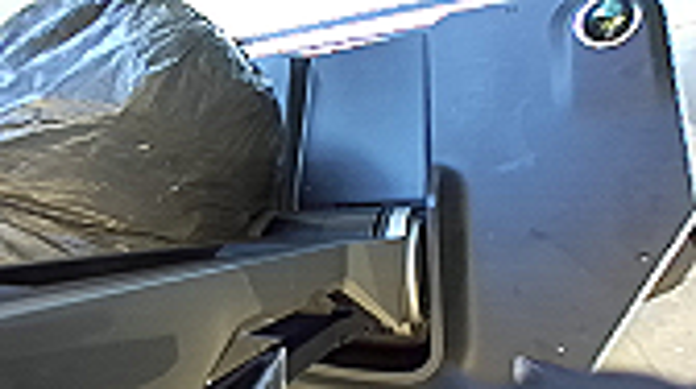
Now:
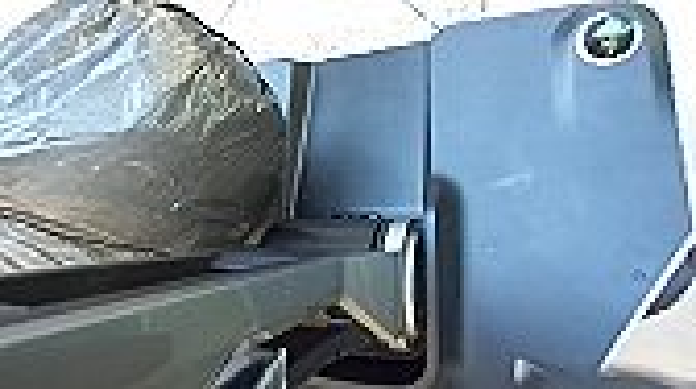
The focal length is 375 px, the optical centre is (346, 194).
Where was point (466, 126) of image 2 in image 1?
[465, 113]
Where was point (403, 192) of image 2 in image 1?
[404, 181]
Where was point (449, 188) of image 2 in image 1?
[450, 175]
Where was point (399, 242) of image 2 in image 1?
[401, 230]
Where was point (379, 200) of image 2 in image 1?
[380, 190]
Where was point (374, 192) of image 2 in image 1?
[376, 182]
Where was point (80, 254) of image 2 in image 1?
[85, 245]
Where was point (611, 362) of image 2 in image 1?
[615, 343]
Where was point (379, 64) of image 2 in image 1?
[377, 55]
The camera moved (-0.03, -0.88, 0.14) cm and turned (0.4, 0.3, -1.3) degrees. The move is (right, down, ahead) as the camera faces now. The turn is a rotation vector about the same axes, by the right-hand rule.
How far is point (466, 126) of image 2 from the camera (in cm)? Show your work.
Match in image 1: (465, 113)
Lens distortion: small
With the camera's turn undone = (465, 113) rotated by (-0.4, -0.3, 1.3) degrees = (464, 119)
Parallax in y = 119 − 126 = -7 px, too small to triangulate
Estimated depth ≈ 42.9 cm
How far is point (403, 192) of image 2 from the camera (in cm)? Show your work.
Match in image 1: (404, 181)
Lens distortion: small
With the camera's turn undone = (404, 181) rotated by (-0.4, -0.3, 1.3) degrees = (402, 185)
Parallax in y = 185 − 192 = -7 px, too small to triangulate
Estimated depth ≈ 46.6 cm
